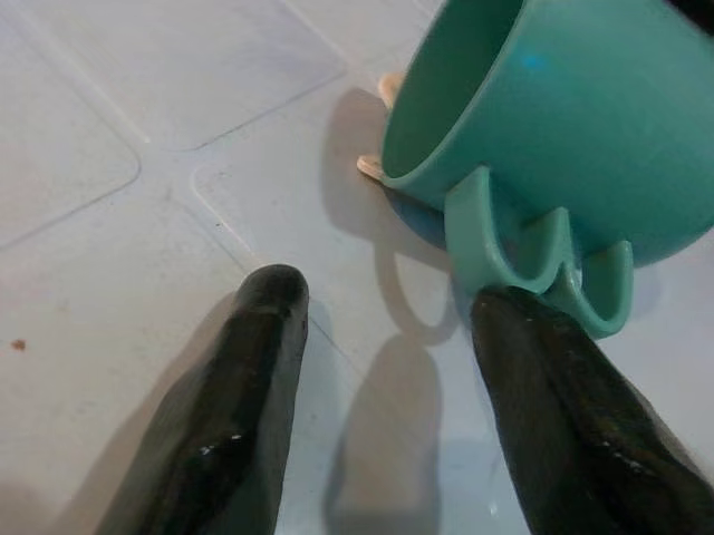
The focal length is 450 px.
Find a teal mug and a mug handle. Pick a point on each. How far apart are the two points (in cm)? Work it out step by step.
Teal mug: at (551, 122), depth ≈ 9.8 cm
Mug handle: at (543, 270), depth ≈ 11.3 cm
Difference in the image plane ≈ 3.3 cm
Depth difference = 11.3 - 9.8 = 1.5 cm
Distance = √(difference in the image plane² + depth difference²) = √(3.3² + 1.5²) = 3.6 cm
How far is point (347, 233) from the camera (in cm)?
13.5
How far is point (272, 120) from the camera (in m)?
0.15
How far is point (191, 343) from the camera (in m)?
0.10
